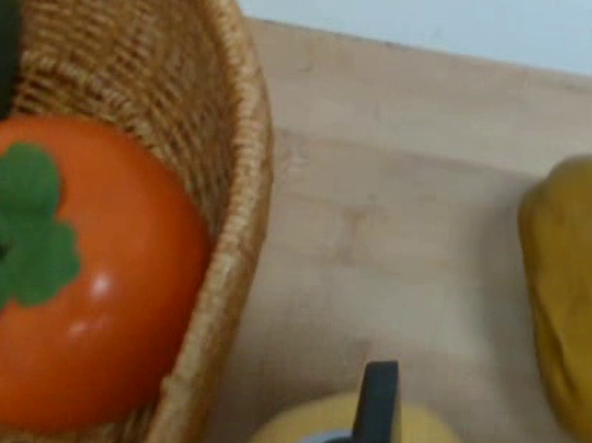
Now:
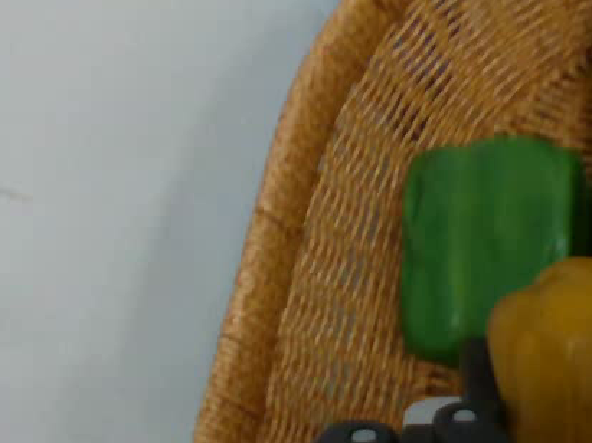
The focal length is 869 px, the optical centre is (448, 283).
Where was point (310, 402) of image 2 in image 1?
out of view
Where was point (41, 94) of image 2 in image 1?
out of view
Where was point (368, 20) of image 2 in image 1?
out of view
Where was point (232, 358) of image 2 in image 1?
out of view
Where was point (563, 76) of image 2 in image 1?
out of view
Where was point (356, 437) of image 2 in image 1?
on the gripper
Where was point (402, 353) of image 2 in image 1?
out of view
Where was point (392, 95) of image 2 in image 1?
out of view
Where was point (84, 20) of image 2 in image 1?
out of view
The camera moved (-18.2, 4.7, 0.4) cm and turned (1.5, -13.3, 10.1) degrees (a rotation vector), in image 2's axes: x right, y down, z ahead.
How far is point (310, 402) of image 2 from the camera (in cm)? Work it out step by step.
Match in image 1: out of view, so can't triangulate
Depth ~ 31.1 cm
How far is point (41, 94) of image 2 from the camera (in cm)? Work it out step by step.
Match in image 1: out of view, so can't triangulate
Depth ~ 33.5 cm
